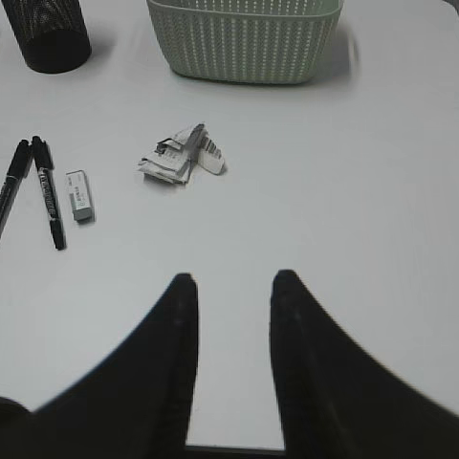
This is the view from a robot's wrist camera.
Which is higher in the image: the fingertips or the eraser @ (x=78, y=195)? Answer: the eraser @ (x=78, y=195)
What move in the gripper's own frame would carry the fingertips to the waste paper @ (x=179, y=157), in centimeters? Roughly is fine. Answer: 5 centimeters to the left; 6 centimeters down; 31 centimeters forward
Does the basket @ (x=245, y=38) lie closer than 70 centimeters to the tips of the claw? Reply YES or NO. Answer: YES
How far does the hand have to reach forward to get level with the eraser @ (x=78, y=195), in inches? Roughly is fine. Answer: 11 inches
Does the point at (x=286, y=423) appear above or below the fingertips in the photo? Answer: below
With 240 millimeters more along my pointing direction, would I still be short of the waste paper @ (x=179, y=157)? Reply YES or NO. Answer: YES
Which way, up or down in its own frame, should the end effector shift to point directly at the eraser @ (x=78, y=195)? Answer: down
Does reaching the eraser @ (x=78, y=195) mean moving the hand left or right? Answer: left
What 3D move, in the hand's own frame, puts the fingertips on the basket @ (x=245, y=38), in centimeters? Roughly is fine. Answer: 2 centimeters to the right; 4 centimeters up; 39 centimeters forward
